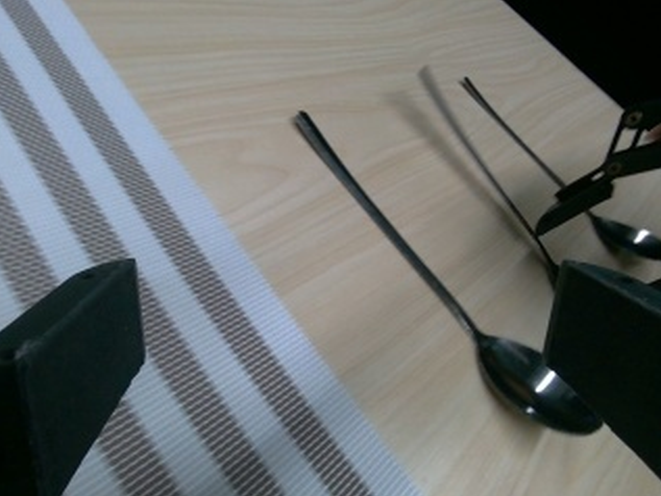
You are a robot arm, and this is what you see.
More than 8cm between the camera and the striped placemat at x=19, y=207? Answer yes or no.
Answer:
Yes.
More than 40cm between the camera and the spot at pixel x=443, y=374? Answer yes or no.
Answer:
No.
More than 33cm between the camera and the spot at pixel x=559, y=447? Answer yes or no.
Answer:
No.
